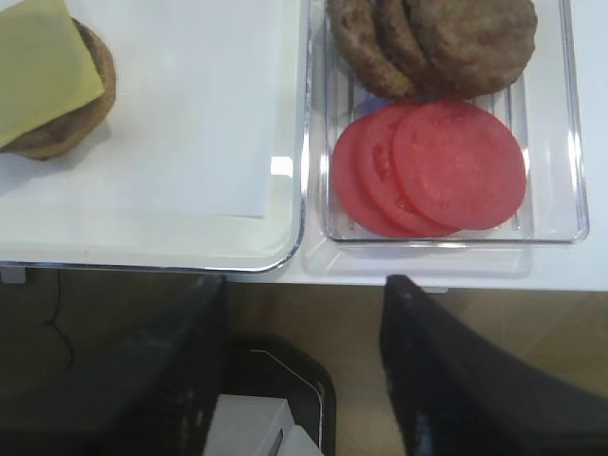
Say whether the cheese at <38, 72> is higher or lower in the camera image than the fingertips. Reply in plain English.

In the camera image, the cheese at <38, 72> appears higher than the fingertips.

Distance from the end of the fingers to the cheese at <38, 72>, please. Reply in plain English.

From the fingertips, the distance to the cheese at <38, 72> comes to 24.1 centimeters.

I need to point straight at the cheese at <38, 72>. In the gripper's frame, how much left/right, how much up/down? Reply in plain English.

Aligning the claw with the cheese at <38, 72> in gripper coordinates takes 15.5 centimeters left and 4.4 centimeters up.

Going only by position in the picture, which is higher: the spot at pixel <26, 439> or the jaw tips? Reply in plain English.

In the picture, the jaw tips appear higher than the spot at pixel <26, 439>.

